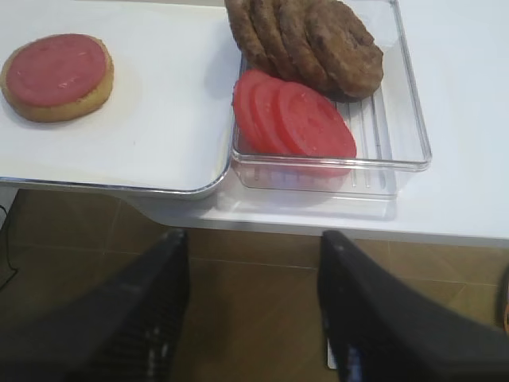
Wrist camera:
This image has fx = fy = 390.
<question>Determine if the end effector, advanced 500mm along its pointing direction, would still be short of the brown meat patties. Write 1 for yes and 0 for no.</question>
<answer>0</answer>
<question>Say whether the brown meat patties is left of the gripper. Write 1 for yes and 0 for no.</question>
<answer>0</answer>
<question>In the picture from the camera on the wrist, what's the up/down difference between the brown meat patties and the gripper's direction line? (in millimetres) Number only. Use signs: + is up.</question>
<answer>+56</answer>
